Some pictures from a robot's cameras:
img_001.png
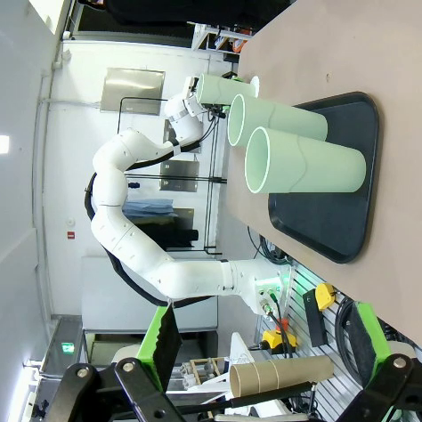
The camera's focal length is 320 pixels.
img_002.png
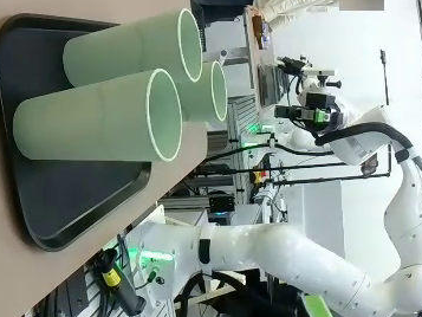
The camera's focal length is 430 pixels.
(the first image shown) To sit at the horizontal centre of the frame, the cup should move left.
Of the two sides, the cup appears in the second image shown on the left.
